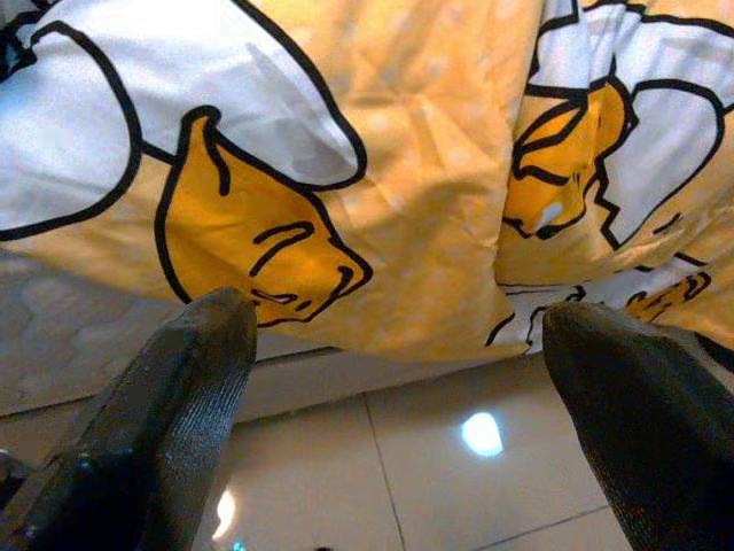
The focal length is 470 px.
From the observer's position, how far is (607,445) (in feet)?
0.268

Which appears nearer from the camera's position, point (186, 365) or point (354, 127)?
point (186, 365)

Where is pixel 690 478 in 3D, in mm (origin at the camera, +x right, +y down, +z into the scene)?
(44, 27, 63)

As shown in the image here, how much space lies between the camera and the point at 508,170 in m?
0.268

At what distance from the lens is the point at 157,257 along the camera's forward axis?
0.919 ft

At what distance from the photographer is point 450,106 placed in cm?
25.5

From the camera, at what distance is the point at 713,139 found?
0.334 meters

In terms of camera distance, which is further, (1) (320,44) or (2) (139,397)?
(1) (320,44)

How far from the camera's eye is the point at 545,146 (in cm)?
26.5

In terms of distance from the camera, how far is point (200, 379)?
0.237 feet

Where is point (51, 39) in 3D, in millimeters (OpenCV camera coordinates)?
(-153, -114, 230)

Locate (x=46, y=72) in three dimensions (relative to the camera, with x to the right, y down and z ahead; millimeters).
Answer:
(-155, -97, 229)

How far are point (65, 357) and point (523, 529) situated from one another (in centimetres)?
69.5

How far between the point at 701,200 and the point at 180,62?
0.386 meters

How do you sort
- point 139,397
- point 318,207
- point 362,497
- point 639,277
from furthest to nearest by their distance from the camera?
point 362,497 → point 639,277 → point 318,207 → point 139,397

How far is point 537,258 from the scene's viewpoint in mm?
345

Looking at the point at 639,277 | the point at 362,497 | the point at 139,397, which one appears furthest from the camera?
the point at 362,497

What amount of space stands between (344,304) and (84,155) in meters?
0.190

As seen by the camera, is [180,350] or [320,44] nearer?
[180,350]

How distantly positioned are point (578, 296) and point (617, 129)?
212 millimetres

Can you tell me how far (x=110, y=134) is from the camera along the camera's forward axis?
23.8 cm

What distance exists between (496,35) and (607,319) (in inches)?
8.09

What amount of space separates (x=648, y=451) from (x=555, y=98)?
0.761 feet
